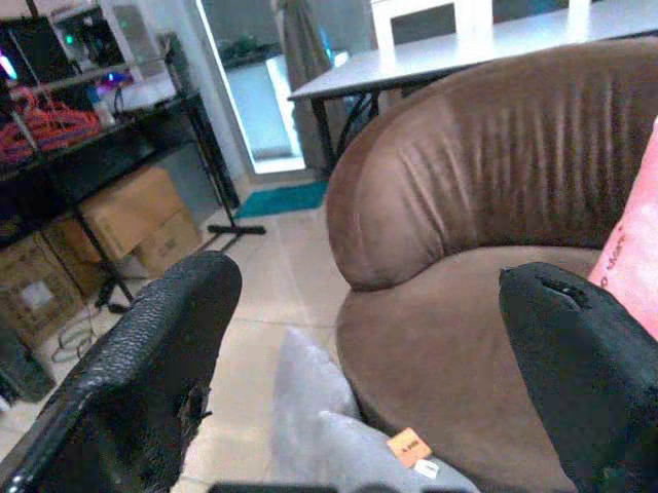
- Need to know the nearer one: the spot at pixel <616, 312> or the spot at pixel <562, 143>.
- The spot at pixel <616, 312>, by the look of it.
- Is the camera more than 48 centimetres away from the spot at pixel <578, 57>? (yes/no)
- yes
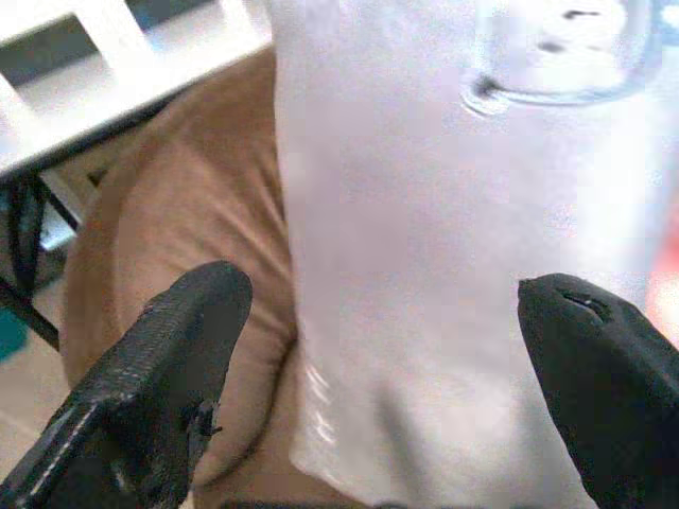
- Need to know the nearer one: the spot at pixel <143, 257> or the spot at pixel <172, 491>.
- The spot at pixel <172, 491>, by the look of it.
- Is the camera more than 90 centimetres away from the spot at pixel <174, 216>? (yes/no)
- no
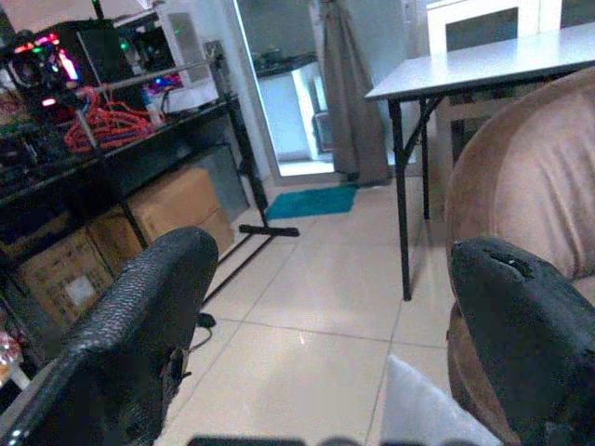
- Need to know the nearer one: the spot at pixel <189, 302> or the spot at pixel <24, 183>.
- The spot at pixel <189, 302>, by the look of it.
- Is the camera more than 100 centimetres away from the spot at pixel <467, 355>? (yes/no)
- no
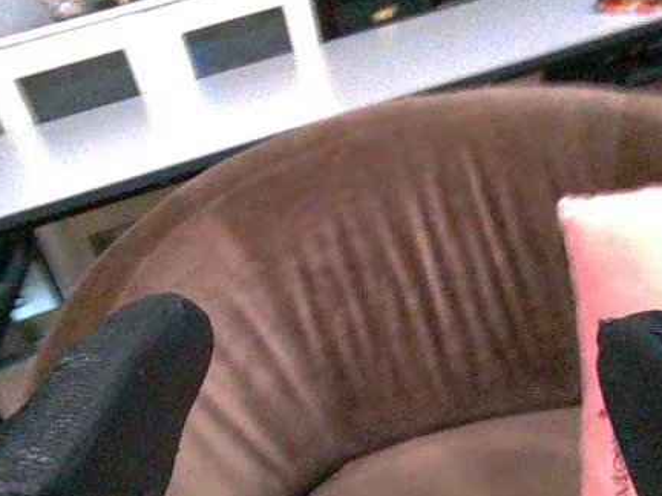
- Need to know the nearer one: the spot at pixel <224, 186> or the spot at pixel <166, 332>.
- The spot at pixel <166, 332>, by the look of it.
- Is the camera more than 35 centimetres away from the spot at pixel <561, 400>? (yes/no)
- yes
